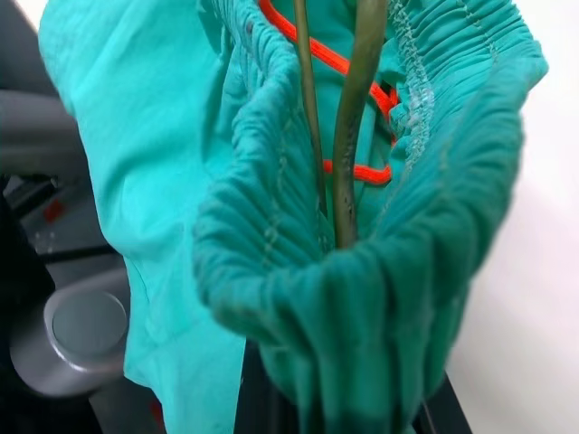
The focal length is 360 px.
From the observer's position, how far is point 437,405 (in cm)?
6.3

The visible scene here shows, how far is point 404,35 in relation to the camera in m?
0.115

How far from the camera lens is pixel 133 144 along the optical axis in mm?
170

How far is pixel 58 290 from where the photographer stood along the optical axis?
32.9 centimetres

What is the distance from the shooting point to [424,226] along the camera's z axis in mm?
66

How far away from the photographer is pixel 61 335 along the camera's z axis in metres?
0.315

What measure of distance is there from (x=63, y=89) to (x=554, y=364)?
304mm

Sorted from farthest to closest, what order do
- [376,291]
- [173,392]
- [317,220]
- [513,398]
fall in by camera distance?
[513,398] → [173,392] → [317,220] → [376,291]

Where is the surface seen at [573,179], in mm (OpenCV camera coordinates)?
(160, -21, 195)

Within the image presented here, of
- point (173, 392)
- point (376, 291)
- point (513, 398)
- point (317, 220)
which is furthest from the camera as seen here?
point (513, 398)

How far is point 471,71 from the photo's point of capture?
9.7 cm

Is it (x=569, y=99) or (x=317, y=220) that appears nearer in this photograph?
(x=317, y=220)

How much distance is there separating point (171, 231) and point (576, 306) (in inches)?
8.64

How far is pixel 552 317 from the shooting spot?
19.5 cm

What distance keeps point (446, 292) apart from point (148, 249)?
0.128 metres

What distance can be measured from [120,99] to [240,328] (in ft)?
0.507

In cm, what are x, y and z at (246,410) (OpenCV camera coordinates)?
(-0.7, 3.4, 6.1)

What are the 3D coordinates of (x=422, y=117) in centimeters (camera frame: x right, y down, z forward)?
(4.1, -2.9, 10.5)

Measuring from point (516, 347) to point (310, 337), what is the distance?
18.9 centimetres

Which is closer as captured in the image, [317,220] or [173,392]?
[317,220]

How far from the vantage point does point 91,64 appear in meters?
0.181

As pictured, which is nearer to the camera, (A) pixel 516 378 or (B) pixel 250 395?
(B) pixel 250 395

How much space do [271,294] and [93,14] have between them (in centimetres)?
19.1
